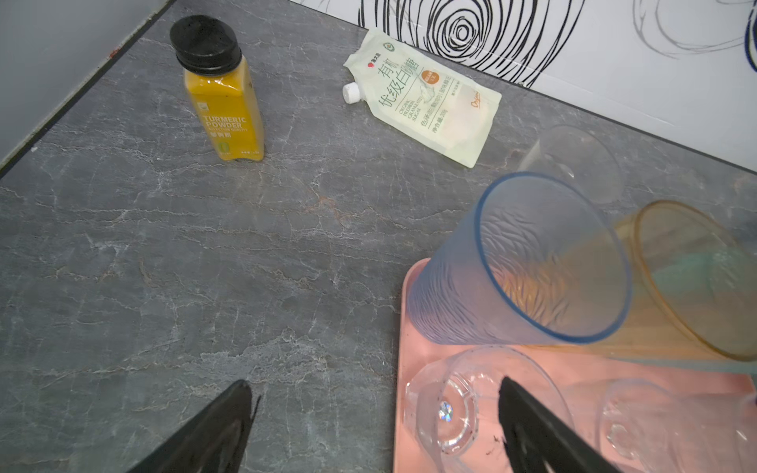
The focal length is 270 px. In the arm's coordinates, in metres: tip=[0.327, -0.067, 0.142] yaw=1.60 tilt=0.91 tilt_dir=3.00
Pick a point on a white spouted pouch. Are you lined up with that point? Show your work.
White spouted pouch: at (416, 94)
Where the gripper would land if lowered vertically: (338, 379)
Offset right in the image ≈ 0.084 m
Offset up in the image ≈ 0.311 m
Image right, in the arm's axes = (cos(yaw), sin(yaw)) = (cos(1.60), sin(1.60)) = (-0.029, 1.000)
Image up, in the arm's axes = (-sin(yaw), cos(yaw)) = (-1.000, -0.029)
Move = offset right × image right + offset up × image up = 0.084 × (-0.029, 1.000) + 0.311 × (-1.000, -0.029) = (-0.313, 0.075) m
Target = tip + move = (0.327, -0.067) + (-0.313, 0.075) = (0.014, 0.008) m
Length of the move = √((-0.313)² + 0.075²) = 0.322 m
Lined up (within 0.02 m)? 0.322 ≥ 0.02, so no
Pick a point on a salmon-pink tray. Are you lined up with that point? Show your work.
Salmon-pink tray: at (569, 368)
Where the gripper would land if lowered vertically: (338, 379)
Offset right in the image ≈ 0.220 m
Offset up in the image ≈ 0.005 m
Image right, in the arm's axes = (cos(yaw), sin(yaw)) = (cos(1.60), sin(1.60)) = (-0.029, 1.000)
Image up, in the arm's axes = (-sin(yaw), cos(yaw)) = (-1.000, -0.029)
Move = offset right × image right + offset up × image up = 0.220 × (-0.029, 1.000) + 0.005 × (-1.000, -0.029) = (-0.011, 0.220) m
Target = tip + move = (0.327, -0.067) + (-0.011, 0.220) = (0.316, 0.153) m
Length of the move = √((-0.011)² + 0.220²) = 0.220 m
Lined up (within 0.02 m)? 0.220 ≥ 0.02, so no
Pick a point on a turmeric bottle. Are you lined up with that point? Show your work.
Turmeric bottle: at (203, 40)
Where the gripper would land if lowered vertically: (338, 379)
Offset right in the image ≈ -0.113 m
Offset up in the image ≈ 0.204 m
Image right, in the arm's axes = (cos(yaw), sin(yaw)) = (cos(1.60), sin(1.60)) = (-0.029, 1.000)
Image up, in the arm's axes = (-sin(yaw), cos(yaw)) = (-1.000, -0.029)
Move = offset right × image right + offset up × image up = -0.113 × (-0.029, 1.000) + 0.204 × (-1.000, -0.029) = (-0.201, -0.119) m
Target = tip + move = (0.327, -0.067) + (-0.201, -0.119) = (0.126, -0.186) m
Length of the move = √((-0.201)² + (-0.119)²) = 0.234 m
Lined up (within 0.02 m)? 0.234 ≥ 0.02, so no
